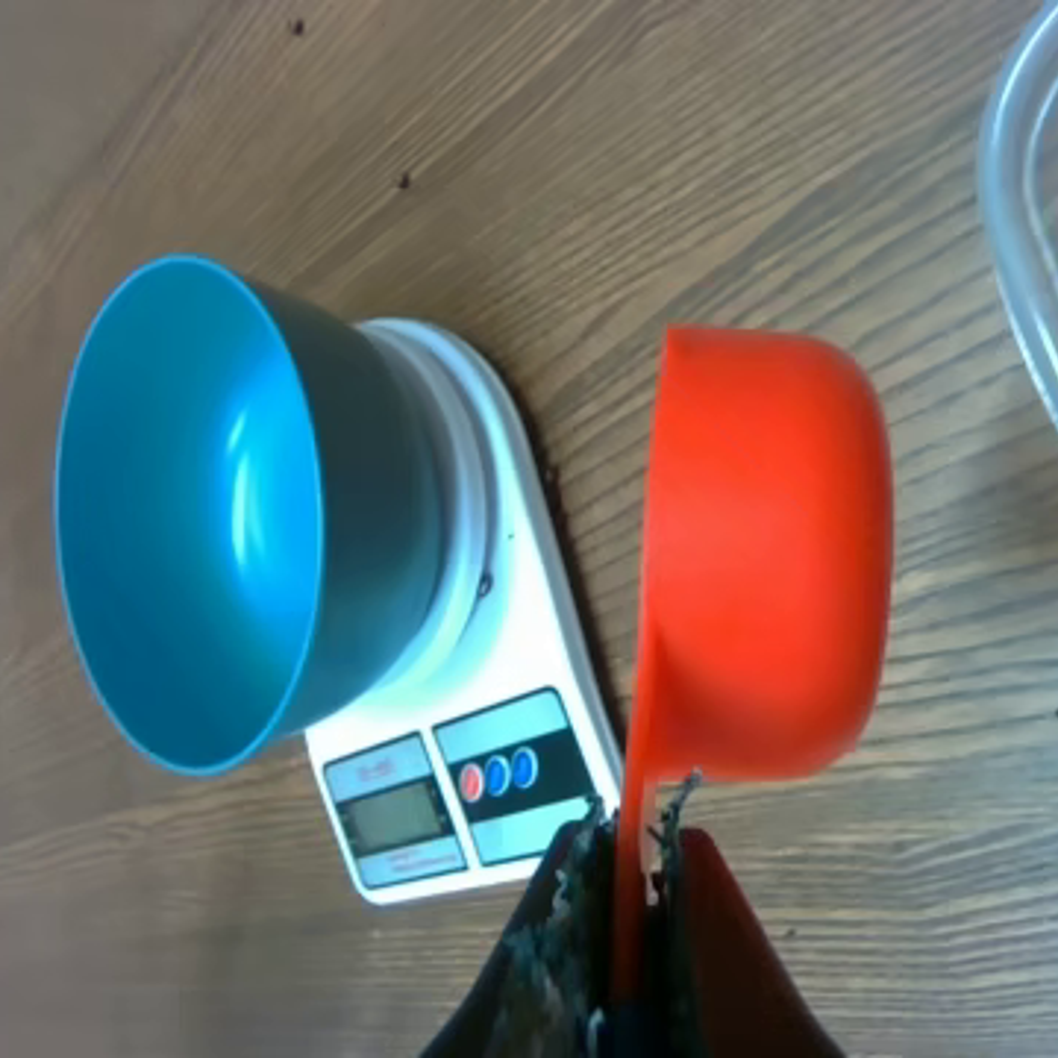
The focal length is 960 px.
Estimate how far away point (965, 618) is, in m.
0.263
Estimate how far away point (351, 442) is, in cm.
27.3
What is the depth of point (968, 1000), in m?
0.264
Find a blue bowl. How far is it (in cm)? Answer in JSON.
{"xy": [245, 474], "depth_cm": 38.4}
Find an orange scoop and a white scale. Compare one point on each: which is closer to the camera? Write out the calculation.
Orange scoop: pixel (768, 518), depth: about 8.9 cm
White scale: pixel (462, 759), depth: about 34.9 cm
Compare the depths: 8.9 < 34.9
Closer to the camera: orange scoop
